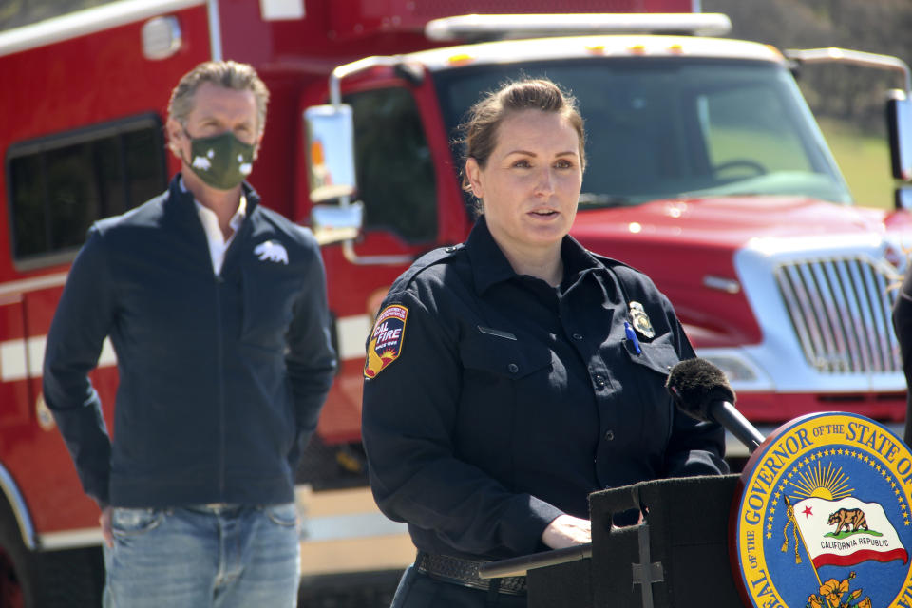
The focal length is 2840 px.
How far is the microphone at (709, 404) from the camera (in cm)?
482.8
